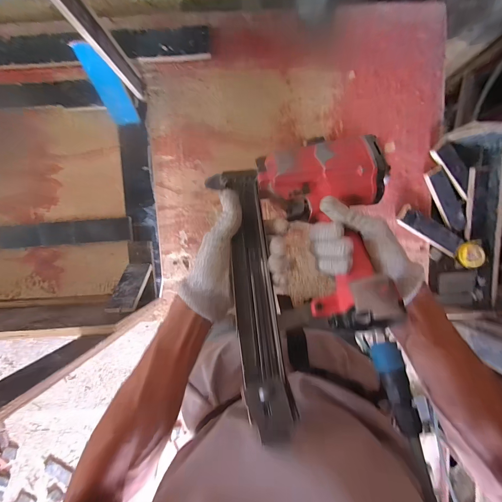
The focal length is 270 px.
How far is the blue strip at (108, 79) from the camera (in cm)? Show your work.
Edge pixels: (83, 41), (131, 124)
Physical span ~ 21.8 cm
Span in pixels = sqrt((131 - 83)**2 + (124 - 41)**2) = 96 px
Distance from the camera = focal length * physical span / span in pixels = 270 * 21.8 / 96 = 61.3 cm
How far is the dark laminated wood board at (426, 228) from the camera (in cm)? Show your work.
Edge pixels: (400, 212), (458, 248)
Physical span ~ 17.9 cm
Span in pixels = sqrt((458 - 400)**2 + (248 - 212)**2) = 68 px
Distance from the camera = focal length * physical span / span in pixels = 270 * 17.9 / 68 = 71.1 cm
